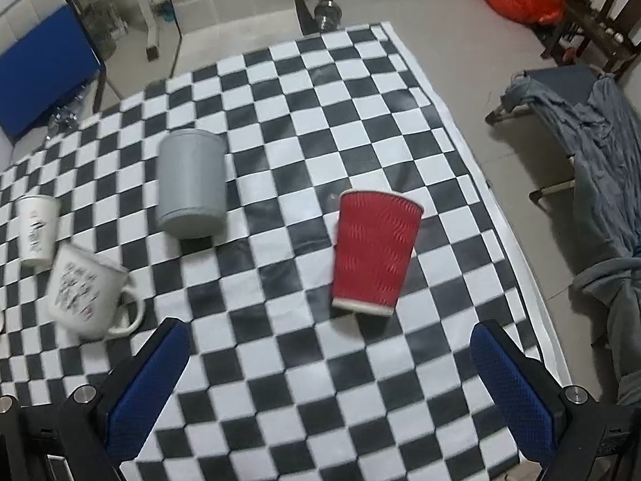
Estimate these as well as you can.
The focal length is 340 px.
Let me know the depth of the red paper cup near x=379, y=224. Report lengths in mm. 312mm.
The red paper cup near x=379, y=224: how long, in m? 0.11m.
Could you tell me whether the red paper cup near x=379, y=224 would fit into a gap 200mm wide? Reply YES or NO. YES.
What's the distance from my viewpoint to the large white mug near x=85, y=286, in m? 0.28m.
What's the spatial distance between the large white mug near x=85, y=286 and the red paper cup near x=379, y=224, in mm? 310mm.
